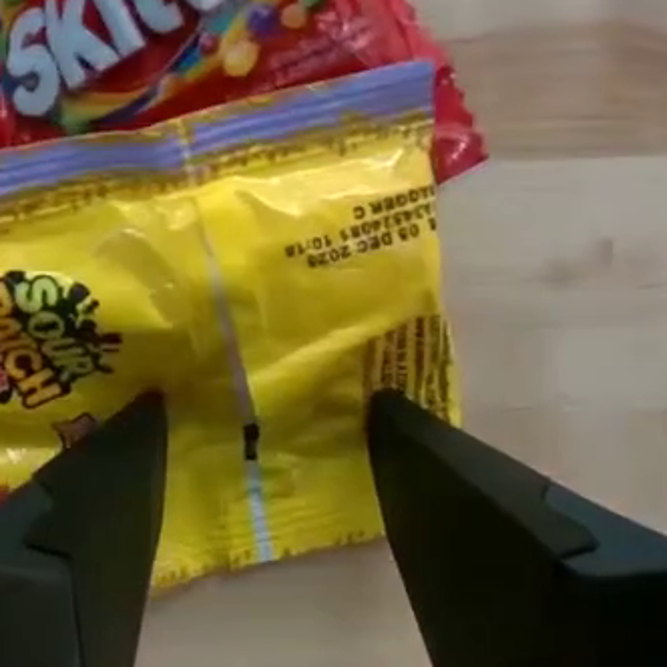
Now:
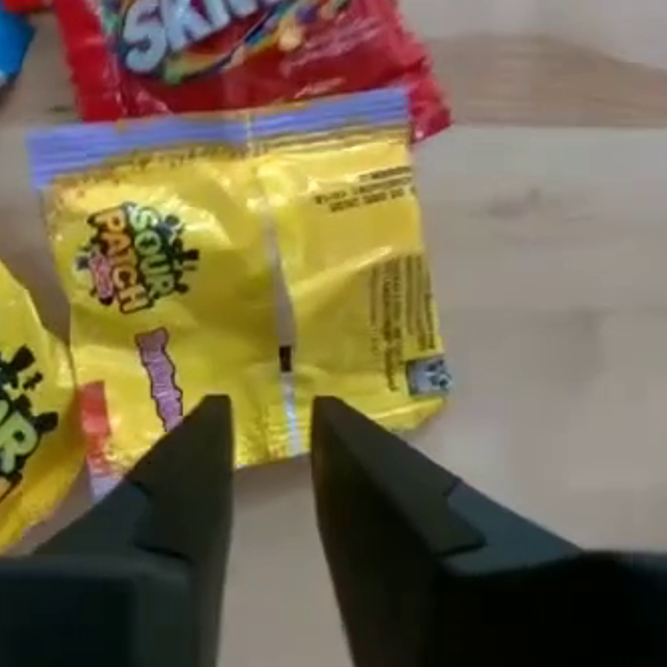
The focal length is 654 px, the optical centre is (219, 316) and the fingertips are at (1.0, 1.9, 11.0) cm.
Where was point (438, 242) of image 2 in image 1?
[467, 325]
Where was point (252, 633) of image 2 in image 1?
out of view
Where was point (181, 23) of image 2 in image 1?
[73, 48]
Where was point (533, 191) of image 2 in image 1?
[603, 246]
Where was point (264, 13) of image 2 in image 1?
[197, 24]
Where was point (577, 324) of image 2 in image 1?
[665, 427]
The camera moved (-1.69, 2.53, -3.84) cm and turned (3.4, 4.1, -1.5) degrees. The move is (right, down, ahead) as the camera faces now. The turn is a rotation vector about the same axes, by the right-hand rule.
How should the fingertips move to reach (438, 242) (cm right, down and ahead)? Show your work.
In image 1: (467, 325)
Lens distortion: small
Without the rotation = (467, 325) rotated by (-3.4, -4.1, 1.5) degrees = (415, 369)
Parallax in y = 369 − 242 = 127 px
Pixels from centre = 369 − 316 = 53 px
Depth = (focal length × move down − pixels from centre × move ahead) ÷ parallax = (654 × 2.53 − 53 × (-3.84)) ÷ 127 = (1654.62 − (-203.52)) ÷ 127 = 1858.14 ÷ 127 = 14.6 cm
Right of the camera = (x − centre x) × depth ÷ focal length = (438 − 219) × 14.6 ÷ 654 = 4.9 cm
Down from the camera = (y − centre y) × depth ÷ focal length = (242 − 316) × 14.6 ÷ 654 = -1.7 cm
From the fingertips = (right, down, depth) − fingertips = (4.9, -1.7, 14.6) − (1.0, 1.9, 11.0) = (3.9, -3.6, 3.6) cm
If I closed now, would that point be between the fingertips? no
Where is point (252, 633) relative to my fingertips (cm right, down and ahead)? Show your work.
In image 1: out of view, so can't triangulate
Estimated depth ≈ 14.3 cm
Right of the camera = (x − centre x) × depth ÷ focal length = (252 − 219) × 14.3 ÷ 654 = 0.7 cm
Down from the camera = (y − centre y) × depth ÷ focal length = (633 − 316) × 14.3 ÷ 654 = 6.9 cm
From the fingertips = (right, down, depth) − fingertips = (0.7, 6.9, 14.3) − (1.0, 1.9, 11.0) = (-0.3, 5.0, 3.3) cm
If I closed now, would that point be between the fingertips? no
